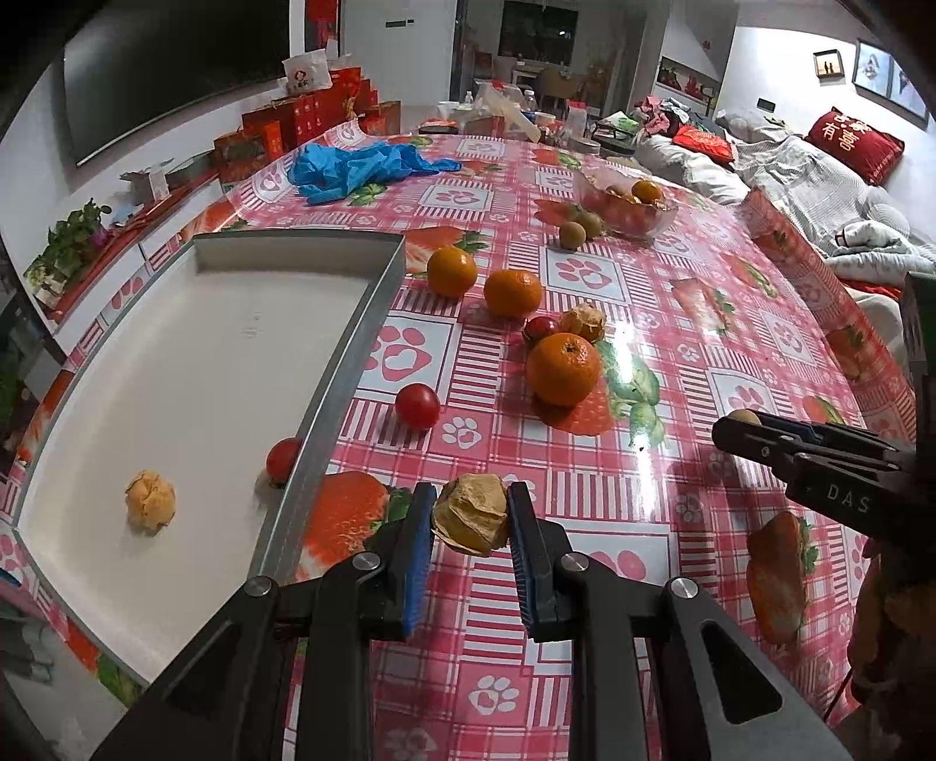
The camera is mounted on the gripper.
Set the gripper width for the papery husked fruit: how wide is it? (Unit: centimeters) Answer: 2.2 centimeters.
Can you tell how far the cherry tomato is from the camera? (Unit: centimeters) Answer: 13.9 centimeters.
Need the closer of the papery husked fruit and the grey tray to the camera. Answer: The papery husked fruit.
What's the distance between the cherry tomato at pixel (284, 460) and the papery husked fruit at pixel (471, 514)? (Unit: centimeters) Answer: 8.9 centimeters.
